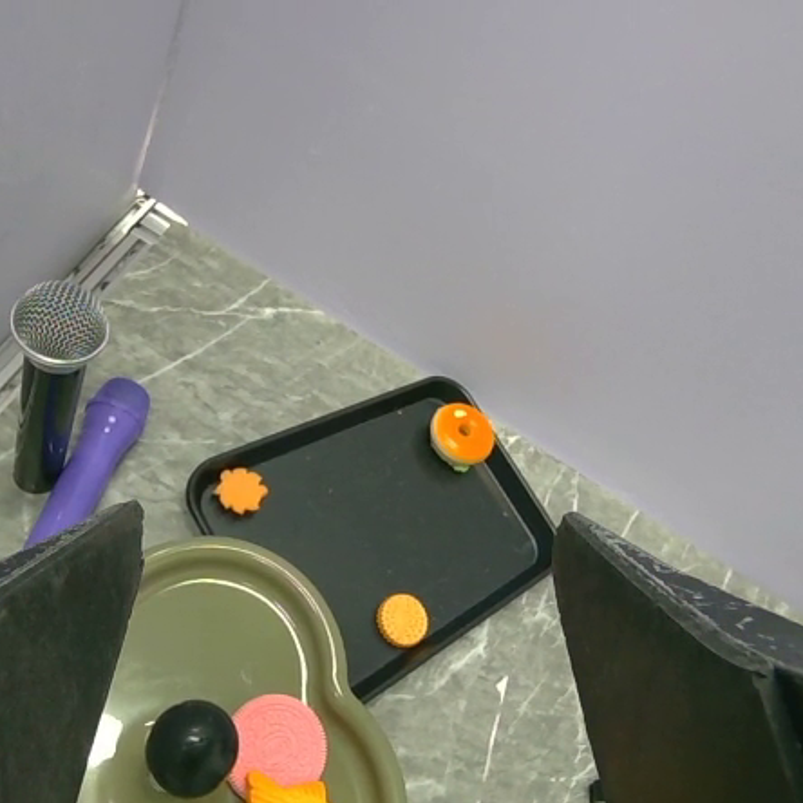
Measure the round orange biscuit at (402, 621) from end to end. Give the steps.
Real span ≈ 4.6 cm
Edges: (402, 594), (402, 646)
Span in pixels = 646 - 594 = 52 px
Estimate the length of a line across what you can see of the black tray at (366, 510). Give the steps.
Real span ≈ 24.3 cm
Edges: (306, 423), (456, 636)
Span in pixels = √((456 - 306)² + (636 - 423)²) = 261 px
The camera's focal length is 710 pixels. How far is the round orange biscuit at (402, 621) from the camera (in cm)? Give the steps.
Distance from the camera = focal length × real span / span in pixels = 710 × 4.6 / 52 = 62.8 cm
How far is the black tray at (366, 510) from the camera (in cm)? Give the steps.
Distance from the camera = focal length × real span / span in pixels = 710 × 24.3 / 261 = 66.1 cm
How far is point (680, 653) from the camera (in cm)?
8.6
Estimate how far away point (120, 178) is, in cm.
68.2
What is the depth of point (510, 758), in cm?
62.8
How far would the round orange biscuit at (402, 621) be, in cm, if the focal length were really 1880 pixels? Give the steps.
Distance from the camera = focal length × real span / span in pixels = 1880 × 4.6 / 52 = 166.3 cm
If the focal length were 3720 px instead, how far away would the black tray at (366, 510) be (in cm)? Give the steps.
Distance from the camera = focal length × real span / span in pixels = 3720 × 24.3 / 261 = 346.3 cm
